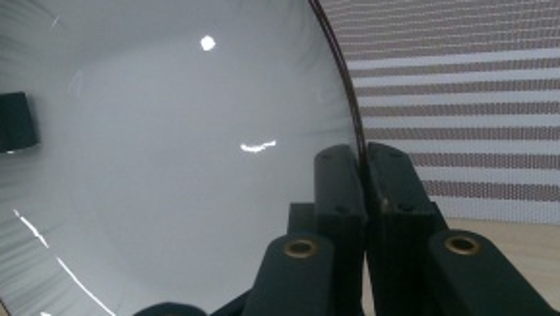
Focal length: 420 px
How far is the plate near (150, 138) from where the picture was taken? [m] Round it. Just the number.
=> 0.18
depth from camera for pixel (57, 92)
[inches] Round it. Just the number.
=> 7
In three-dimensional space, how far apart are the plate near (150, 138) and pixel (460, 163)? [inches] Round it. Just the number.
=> 7
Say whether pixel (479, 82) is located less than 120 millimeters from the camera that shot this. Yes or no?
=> no
